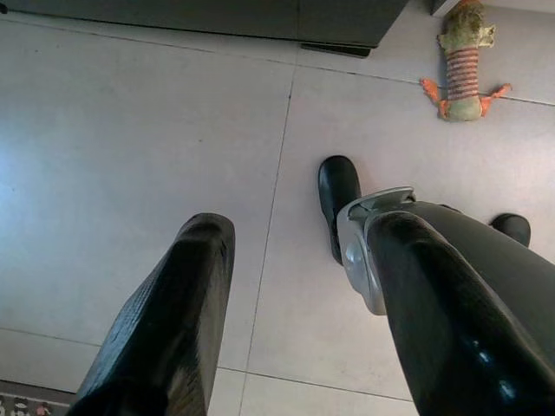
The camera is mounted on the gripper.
Depth reading at the surface at (x=5, y=263)?
Answer:
66.9 centimeters.
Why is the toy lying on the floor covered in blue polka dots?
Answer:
It isn't polka-dotted; the toy has orange stripes around its middle.
Compute the depth of the surface at (x=349, y=93) in camera coordinates.
Answer:
59.0 centimeters.
Is the surface at (x=453, y=101) more than 70 centimeters from where the picture was taken?
Answer:
No.
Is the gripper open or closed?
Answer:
Open
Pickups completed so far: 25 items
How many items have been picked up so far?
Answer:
25 items
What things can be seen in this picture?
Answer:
A tiled floor, a striped toy, black shoes, a dark piece of furniture, a patterned edge and the gripper
Work out how far the pale tiled floor seen at (x=130, y=139) is from the camera's viewpoint.
Answer:
62.2 centimeters.
